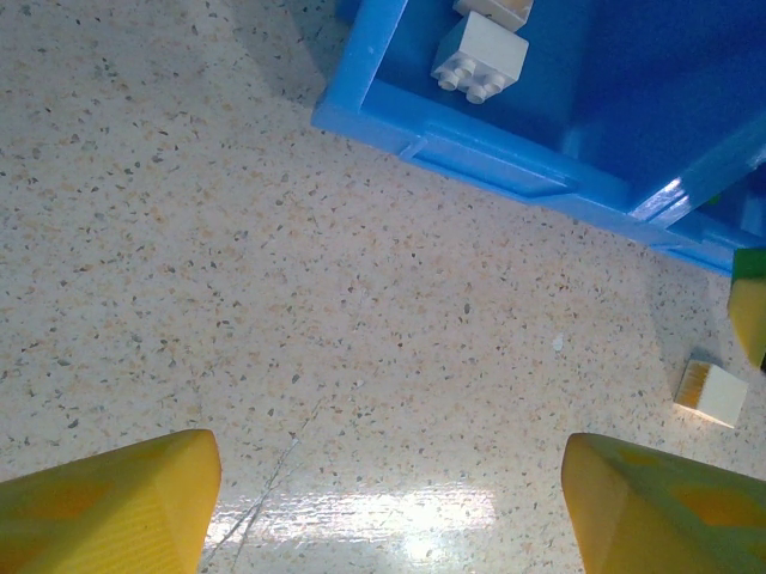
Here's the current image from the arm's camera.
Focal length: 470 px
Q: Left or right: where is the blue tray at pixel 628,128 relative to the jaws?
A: right
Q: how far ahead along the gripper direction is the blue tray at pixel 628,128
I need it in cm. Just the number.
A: 17.2
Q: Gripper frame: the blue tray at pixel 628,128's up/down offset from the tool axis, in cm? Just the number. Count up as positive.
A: 3.9
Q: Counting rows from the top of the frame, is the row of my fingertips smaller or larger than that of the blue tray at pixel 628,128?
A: larger
